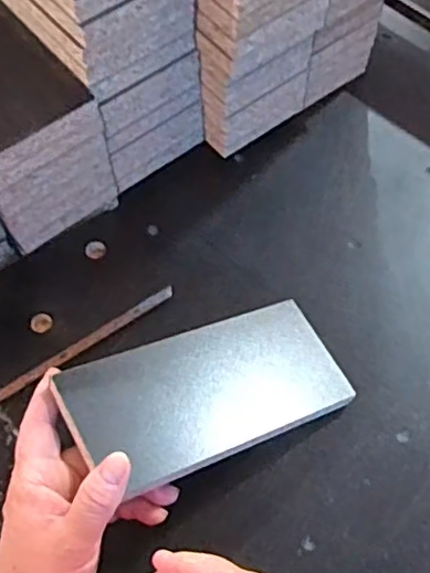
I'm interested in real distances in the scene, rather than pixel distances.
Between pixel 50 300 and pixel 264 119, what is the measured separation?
23.5 centimetres

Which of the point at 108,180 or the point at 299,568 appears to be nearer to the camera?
the point at 299,568

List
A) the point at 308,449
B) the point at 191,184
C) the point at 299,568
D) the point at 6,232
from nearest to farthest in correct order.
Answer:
the point at 299,568 → the point at 308,449 → the point at 6,232 → the point at 191,184

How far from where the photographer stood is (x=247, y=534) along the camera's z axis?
423mm

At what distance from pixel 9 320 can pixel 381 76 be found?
0.416 metres

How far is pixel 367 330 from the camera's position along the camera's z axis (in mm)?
499

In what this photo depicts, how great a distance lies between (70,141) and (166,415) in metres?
0.203

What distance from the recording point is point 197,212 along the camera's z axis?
563 millimetres

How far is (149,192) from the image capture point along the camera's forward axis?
0.570 metres

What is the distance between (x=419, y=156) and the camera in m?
0.590

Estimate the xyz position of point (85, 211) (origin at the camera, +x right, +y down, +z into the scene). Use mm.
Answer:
(-103, -58, 541)

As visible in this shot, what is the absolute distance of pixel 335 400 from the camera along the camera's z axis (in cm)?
44.8

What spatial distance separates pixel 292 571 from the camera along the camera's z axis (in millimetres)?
406

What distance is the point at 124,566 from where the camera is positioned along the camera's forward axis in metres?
0.412

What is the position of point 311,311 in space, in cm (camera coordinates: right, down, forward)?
(7.5, 2.1, 50.7)

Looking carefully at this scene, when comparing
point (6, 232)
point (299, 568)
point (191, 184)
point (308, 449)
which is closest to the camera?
point (299, 568)

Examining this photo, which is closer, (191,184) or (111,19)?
(111,19)

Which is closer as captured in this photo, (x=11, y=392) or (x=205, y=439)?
(x=205, y=439)

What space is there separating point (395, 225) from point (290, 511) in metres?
0.259

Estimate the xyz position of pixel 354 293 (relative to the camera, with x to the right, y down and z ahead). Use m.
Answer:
(0.112, 0.006, 0.519)

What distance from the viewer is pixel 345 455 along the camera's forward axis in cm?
44.5

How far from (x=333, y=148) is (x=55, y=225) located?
25.1cm

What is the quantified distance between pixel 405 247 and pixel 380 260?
25 mm
